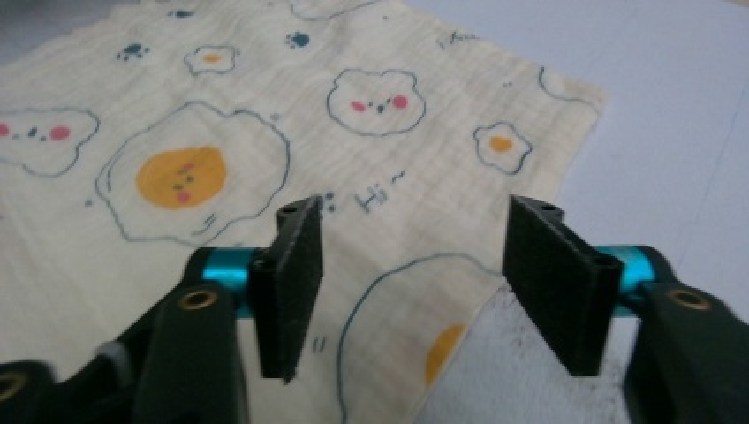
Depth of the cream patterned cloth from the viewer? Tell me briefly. The depth is 7.3 inches.
